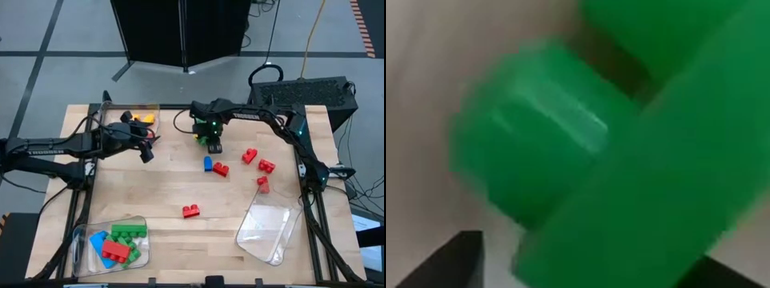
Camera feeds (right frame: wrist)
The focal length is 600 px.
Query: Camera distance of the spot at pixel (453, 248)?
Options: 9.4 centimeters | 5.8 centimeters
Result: 9.4 centimeters
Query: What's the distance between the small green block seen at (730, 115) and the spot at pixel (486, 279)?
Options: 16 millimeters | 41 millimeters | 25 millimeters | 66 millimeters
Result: 66 millimeters
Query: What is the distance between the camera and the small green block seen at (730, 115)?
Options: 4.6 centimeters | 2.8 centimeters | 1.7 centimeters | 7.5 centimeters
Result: 7.5 centimeters
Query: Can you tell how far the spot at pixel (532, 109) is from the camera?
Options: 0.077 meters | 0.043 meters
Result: 0.077 meters
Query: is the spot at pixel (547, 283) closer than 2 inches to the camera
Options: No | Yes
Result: No
